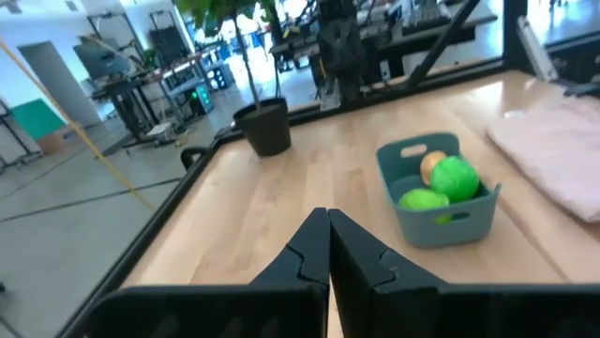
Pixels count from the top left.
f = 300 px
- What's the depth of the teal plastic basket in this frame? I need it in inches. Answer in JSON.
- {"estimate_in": 11.8}
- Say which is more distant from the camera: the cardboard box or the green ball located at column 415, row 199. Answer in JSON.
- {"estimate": "cardboard box"}
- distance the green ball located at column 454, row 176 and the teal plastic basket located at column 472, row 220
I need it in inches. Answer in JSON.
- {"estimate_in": 2.0}
